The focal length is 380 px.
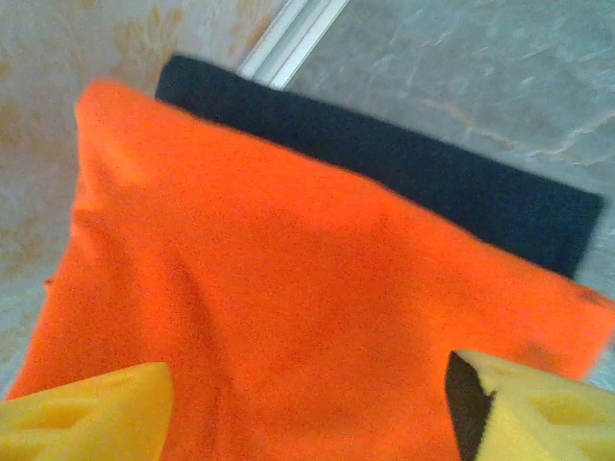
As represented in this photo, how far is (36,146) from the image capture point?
187mm

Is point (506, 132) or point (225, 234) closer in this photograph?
point (225, 234)

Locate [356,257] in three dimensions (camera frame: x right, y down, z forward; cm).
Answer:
(2.0, 1.0, 13.9)

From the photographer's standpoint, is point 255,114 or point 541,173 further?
point 541,173

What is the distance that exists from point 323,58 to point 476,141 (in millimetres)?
102

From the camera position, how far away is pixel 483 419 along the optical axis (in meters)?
0.07

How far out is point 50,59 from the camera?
0.546 feet

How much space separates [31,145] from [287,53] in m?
0.15

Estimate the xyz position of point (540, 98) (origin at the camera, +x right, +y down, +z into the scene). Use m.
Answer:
(0.131, -0.073, 0.206)

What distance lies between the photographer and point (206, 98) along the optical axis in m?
0.17

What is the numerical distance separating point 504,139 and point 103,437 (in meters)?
0.22

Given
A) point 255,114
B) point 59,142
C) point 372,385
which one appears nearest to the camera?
point 372,385

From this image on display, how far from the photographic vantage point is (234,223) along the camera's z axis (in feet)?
0.45

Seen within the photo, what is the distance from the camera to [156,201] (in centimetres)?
13.8

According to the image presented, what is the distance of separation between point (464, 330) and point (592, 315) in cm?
4.2

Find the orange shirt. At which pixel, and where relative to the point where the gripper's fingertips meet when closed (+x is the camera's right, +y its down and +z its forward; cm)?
[289, 289], offset (-0.6, -1.4, 4.3)

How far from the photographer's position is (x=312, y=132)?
0.552 feet

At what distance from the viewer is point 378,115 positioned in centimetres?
22.0
